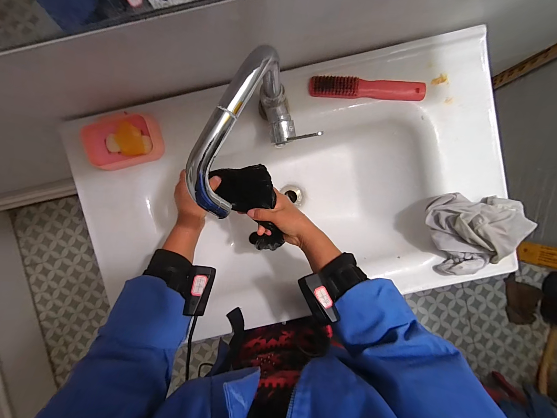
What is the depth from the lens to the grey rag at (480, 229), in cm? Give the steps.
Edges: (426, 224), (537, 224)
Physical size across the line of sight: about 20.1 cm
Size in the image = 537 - 426 = 111 px
Focal length: about 240 px
Distance from the camera = focal length * physical size / size in the image = 240 * 20.1 / 111 = 43.5 cm
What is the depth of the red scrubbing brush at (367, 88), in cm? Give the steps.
Edges: (308, 86), (425, 90)
Physical size across the line of sight: about 21.4 cm
Size in the image = sqrt((425 - 308)^2 + (90 - 86)^2) = 117 px
Distance from the camera = focal length * physical size / size in the image = 240 * 21.4 / 117 = 43.9 cm
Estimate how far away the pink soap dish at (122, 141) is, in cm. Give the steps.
Edges: (84, 148), (160, 130)
Physical size across the line of sight: about 14.5 cm
Size in the image = sqrt((160 - 84)^2 + (148 - 130)^2) = 78 px
Distance from the camera = focal length * physical size / size in the image = 240 * 14.5 / 78 = 44.6 cm
